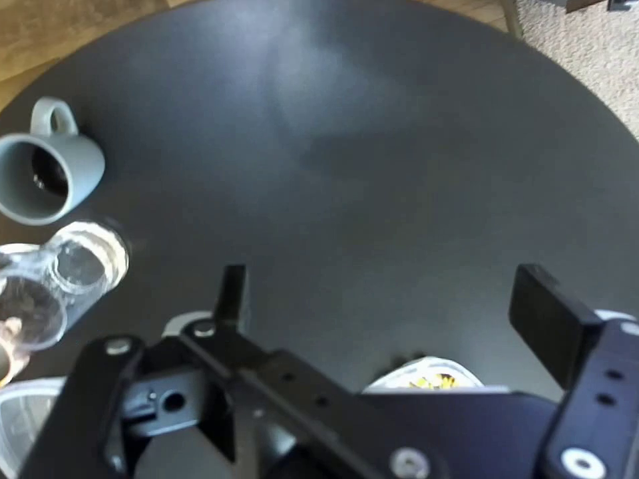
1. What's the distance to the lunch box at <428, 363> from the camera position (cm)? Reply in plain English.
The z-distance from the camera to the lunch box at <428, 363> is 60.8 centimeters.
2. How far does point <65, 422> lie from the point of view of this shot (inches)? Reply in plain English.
Point <65, 422> lies at roughly 3.3 inches from the camera.
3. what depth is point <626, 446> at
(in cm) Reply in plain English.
In camera coordinates, point <626, 446> has a depth of 7.4 centimeters.
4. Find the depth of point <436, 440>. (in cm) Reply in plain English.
In camera coordinates, point <436, 440> has a depth of 8.2 centimeters.
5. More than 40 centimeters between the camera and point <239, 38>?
yes
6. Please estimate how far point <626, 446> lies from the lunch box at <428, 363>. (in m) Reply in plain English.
The Euclidean distance from point <626, 446> to the lunch box at <428, 363> measures 0.555 meters.
